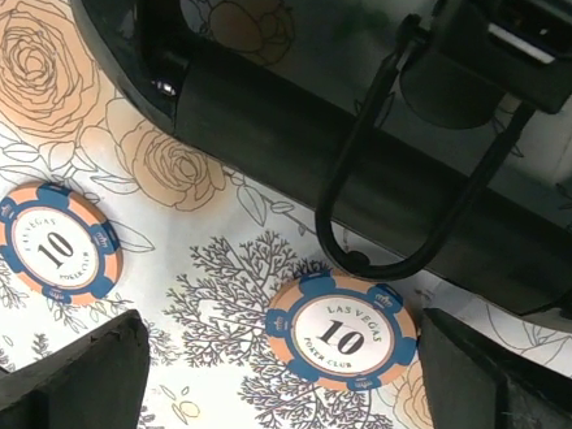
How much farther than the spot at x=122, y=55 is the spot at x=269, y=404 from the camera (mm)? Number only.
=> 70
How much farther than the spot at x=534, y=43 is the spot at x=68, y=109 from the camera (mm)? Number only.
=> 76
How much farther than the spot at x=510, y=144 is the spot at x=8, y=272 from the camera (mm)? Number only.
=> 77
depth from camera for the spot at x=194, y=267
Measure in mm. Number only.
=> 159
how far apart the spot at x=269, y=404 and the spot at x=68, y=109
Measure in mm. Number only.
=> 107
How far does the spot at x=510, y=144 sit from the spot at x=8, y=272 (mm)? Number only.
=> 152
